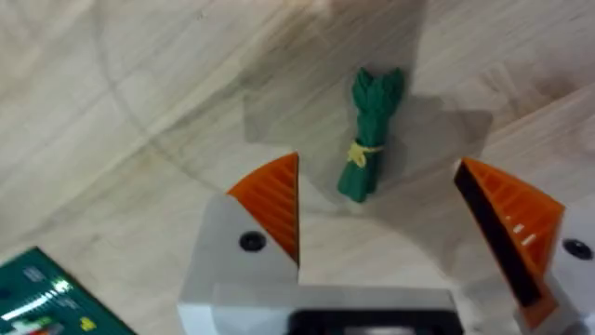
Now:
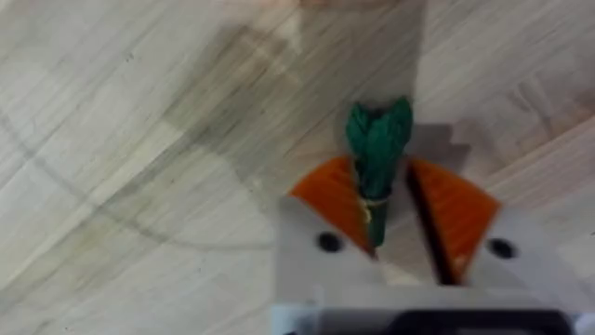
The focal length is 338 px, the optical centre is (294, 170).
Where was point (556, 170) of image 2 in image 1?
[522, 147]
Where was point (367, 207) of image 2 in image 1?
[363, 152]
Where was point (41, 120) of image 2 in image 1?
[128, 59]
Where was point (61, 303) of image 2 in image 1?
[109, 219]
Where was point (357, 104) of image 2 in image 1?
[362, 69]
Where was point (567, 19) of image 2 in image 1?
[527, 19]
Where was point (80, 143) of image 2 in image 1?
[152, 80]
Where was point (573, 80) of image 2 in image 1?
[533, 70]
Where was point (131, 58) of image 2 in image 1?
[201, 18]
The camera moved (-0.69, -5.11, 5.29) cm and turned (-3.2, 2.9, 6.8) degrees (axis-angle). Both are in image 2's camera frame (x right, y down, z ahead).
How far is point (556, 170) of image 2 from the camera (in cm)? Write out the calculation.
Same point in image 1: (522, 147)
Lens distortion: small
Corrected for the turn = (522, 147) rotated by (3.2, -2.9, -6.8) degrees = (494, 104)
Shift in y = 104 - 170 = -66 px
Pixels from centre = 104 - 170 = -66 px
Depth = (focal length * move down - pixels from centre * move ahead) / shift = (338 * (-5.11) - (-66) * 5.29) / (-66) = (-1727.18 - (-349.14)) / (-66) = -1378.04 / (-66) = 20.9 cm
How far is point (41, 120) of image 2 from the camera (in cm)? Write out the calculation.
Same point in image 1: (128, 59)
Lens distortion: small
Corrected for the turn = (128, 59) rotated by (3.2, -2.9, -6.8) degrees = (89, 57)
Shift in y = 57 - 120 = -63 px
Pixels from centre = 57 - 170 = -113 px
Depth = (focal length * move down - pixels from centre * move ahead) / shift = (338 * (-5.11) - (-113) * 5.29) / (-63) = (-1727.18 - (-597.77)) / (-63) = -1129.41 / (-63) = 17.9 cm
